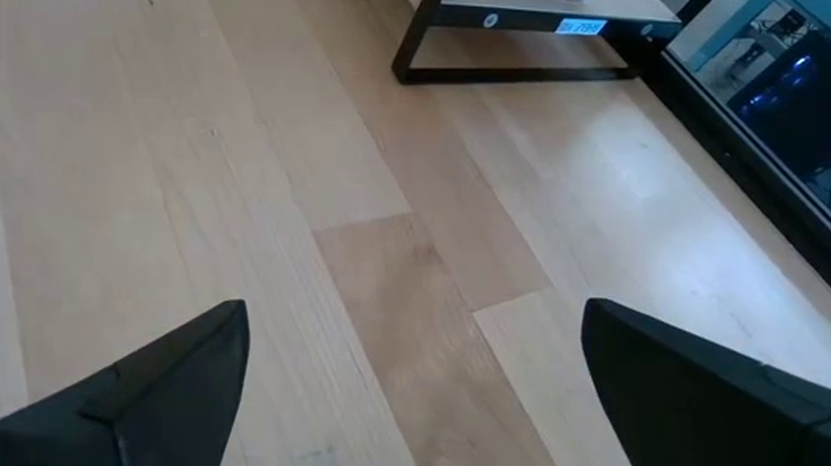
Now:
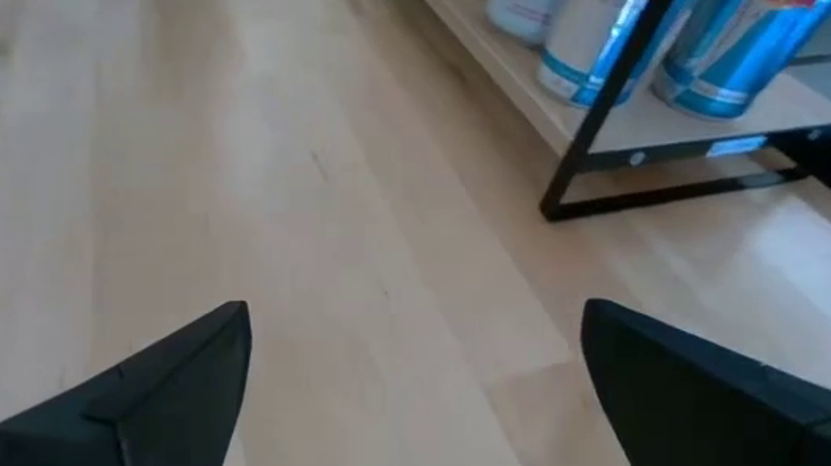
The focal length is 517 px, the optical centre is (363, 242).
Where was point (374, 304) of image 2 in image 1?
[197, 143]
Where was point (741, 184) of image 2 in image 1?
[581, 76]
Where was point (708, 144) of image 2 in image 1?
[559, 18]
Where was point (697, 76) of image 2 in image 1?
out of view
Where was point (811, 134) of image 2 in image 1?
[644, 28]
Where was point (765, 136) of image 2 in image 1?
[608, 21]
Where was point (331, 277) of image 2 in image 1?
[147, 111]
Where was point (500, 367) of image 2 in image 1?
[334, 216]
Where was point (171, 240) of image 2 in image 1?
out of view
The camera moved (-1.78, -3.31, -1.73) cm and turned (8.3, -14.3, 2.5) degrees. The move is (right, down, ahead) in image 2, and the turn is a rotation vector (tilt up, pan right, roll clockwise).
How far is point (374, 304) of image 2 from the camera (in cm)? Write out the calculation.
In image 1: (197, 143)
Lens distortion: small
Corrected for the turn = (197, 143) rotated by (-8.3, 14.3, -2.5) degrees = (331, 226)
Disparity in y = 226 - 304 = -78 px
Pixels from centre = 226 - 242 = -16 px
Depth = (focal length · move down - pixels from centre · move ahead) / disparity = (517 · (-3.31) - (-16) · (-1.73)) / (-78) = (-1711.27 - 27.68) / (-78) = -1738.95 / (-78) = 22.3 cm
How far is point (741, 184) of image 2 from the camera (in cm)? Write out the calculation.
In image 1: (581, 76)
Lens distortion: small
Corrected for the turn = (581, 76) rotated by (-8.3, 14.3, -2.5) degrees = (734, 124)
Disparity in y = 124 - 184 = -60 px
Pixels from centre = 124 - 242 = -118 px
Depth = (focal length · move down - pixels from centre · move ahead) / disparity = (517 · (-3.31) - (-118) · (-1.73)) / (-60) = (-1711.27 - 204.14) / (-60) = -1915.41 / (-60) = 31.9 cm
